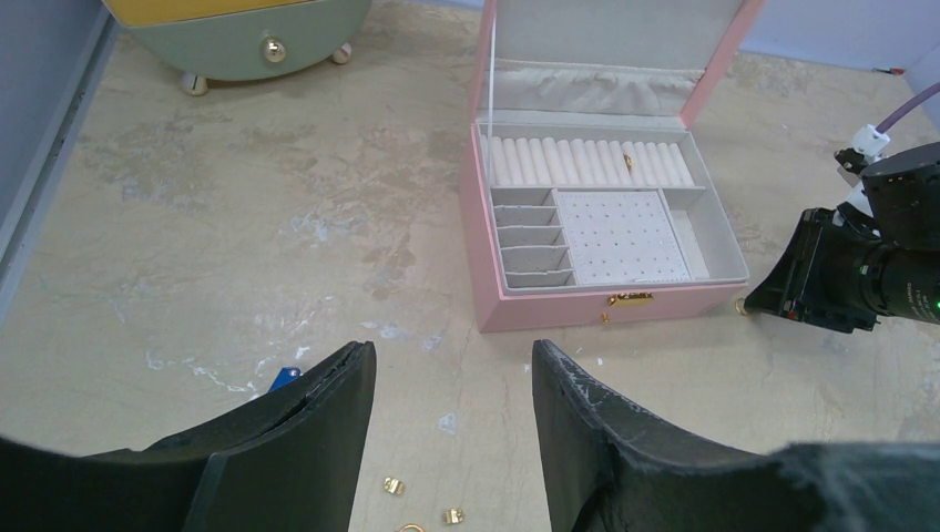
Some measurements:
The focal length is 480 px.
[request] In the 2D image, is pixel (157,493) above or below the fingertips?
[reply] below
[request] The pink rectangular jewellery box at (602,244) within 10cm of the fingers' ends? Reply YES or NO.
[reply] NO
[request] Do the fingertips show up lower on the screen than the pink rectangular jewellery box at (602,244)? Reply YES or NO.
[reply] YES
